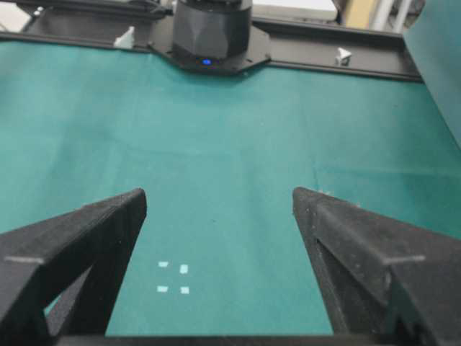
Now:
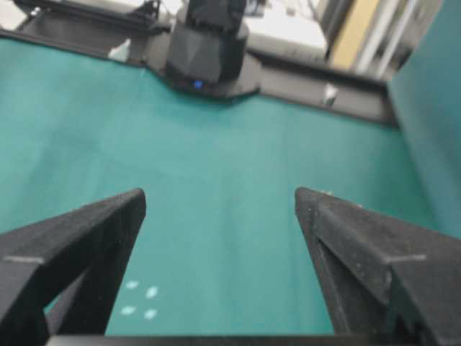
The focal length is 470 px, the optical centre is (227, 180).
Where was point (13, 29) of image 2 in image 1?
[18, 30]
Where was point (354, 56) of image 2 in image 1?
[367, 16]
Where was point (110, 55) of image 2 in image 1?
[116, 44]
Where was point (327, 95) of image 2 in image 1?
[341, 58]
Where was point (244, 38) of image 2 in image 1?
[248, 9]
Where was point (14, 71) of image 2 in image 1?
[23, 72]
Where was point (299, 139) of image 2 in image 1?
[316, 105]
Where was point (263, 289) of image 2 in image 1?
[293, 257]
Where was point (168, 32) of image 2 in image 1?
[170, 14]
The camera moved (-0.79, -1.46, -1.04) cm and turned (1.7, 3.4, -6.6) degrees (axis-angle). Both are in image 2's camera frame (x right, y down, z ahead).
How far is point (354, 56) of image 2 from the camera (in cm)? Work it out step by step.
In image 1: (367, 16)
Lens distortion: small
Without the rotation = (367, 16) rotated by (-1.7, -3.4, 6.6) degrees = (353, 49)
Disparity in y = 49 − 56 = -7 px, too small to triangulate
Depth by eye ≈ 172.5 cm
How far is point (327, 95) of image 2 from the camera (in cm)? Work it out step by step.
In image 1: (341, 58)
Lens distortion: small
Without the rotation = (341, 58) rotated by (-1.7, -3.4, 6.6) degrees = (323, 86)
Disparity in y = 86 − 95 = -9 px, too small to triangulate
Depth by eye ≈ 77.8 cm
